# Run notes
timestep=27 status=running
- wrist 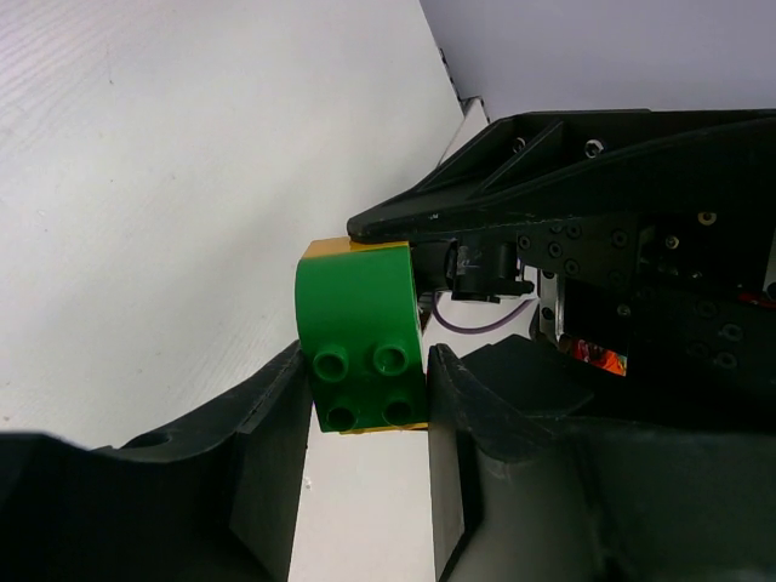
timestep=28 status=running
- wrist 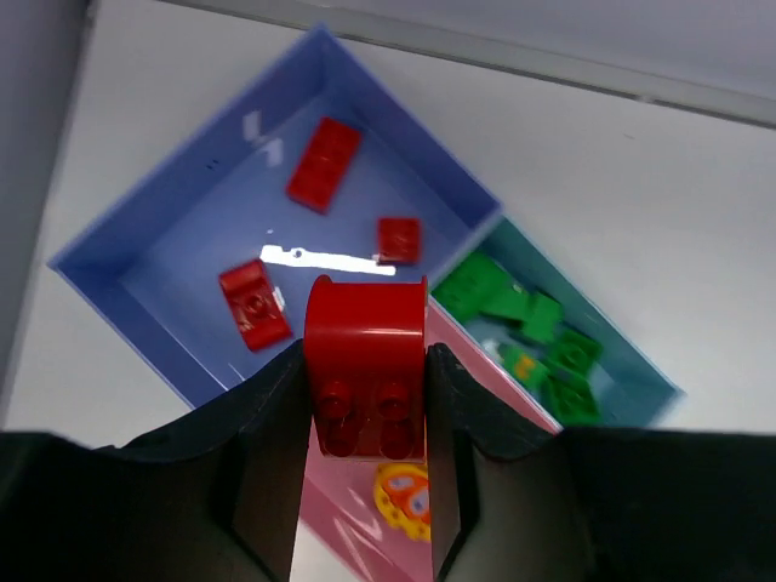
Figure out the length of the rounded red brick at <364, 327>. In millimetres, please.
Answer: 51mm
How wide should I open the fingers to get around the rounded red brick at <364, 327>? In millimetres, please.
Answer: 31mm
